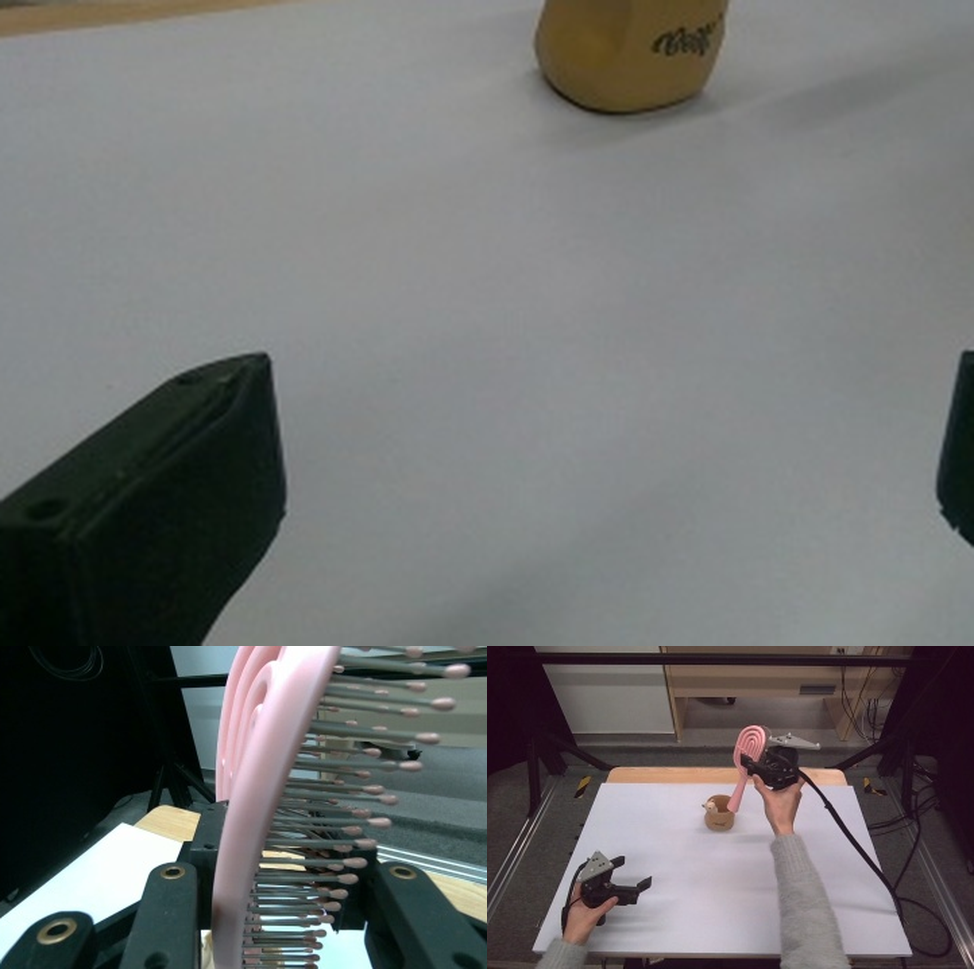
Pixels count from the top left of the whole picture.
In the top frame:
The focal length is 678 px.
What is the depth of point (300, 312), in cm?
19.7
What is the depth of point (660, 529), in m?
0.158
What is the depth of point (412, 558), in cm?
14.7
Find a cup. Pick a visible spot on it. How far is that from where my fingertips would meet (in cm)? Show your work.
Where the fingertips would meet: pixel (596, 380), depth ≈ 11.4 cm
Cup: pixel (633, 36), depth ≈ 27.4 cm
Forward = object depth - fingertip depth = 27.4 - 11.4 = 16.0 cm
Right of the fingertips ≈ 2.9 cm
Down from the fingertips ≈ -13.0 cm
Distance = √(forward² + right² + down²) = √(16.0² + 2.9² + (-13.0)²) = 20.8 cm
